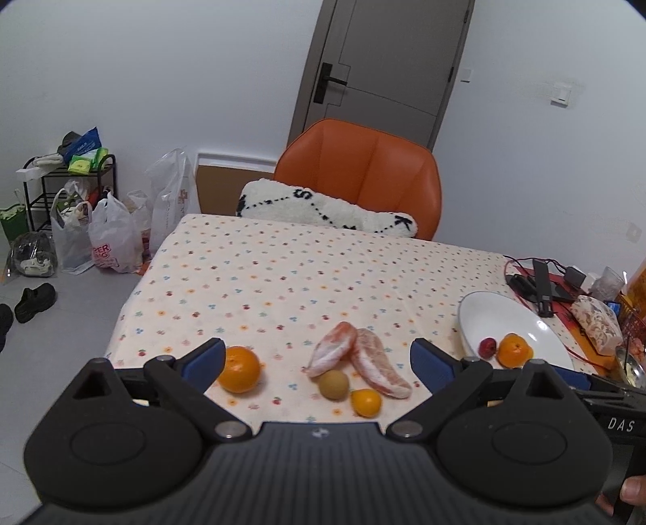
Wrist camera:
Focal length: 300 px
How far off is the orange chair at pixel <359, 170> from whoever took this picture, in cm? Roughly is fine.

~85 cm

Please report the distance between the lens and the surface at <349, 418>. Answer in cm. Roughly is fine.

~24 cm

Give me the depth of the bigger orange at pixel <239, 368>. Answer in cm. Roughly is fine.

~22 cm

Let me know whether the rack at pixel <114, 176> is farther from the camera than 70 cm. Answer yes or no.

Yes

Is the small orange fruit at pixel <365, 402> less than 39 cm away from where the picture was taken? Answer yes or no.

Yes

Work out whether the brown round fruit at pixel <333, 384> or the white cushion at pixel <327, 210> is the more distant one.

The white cushion

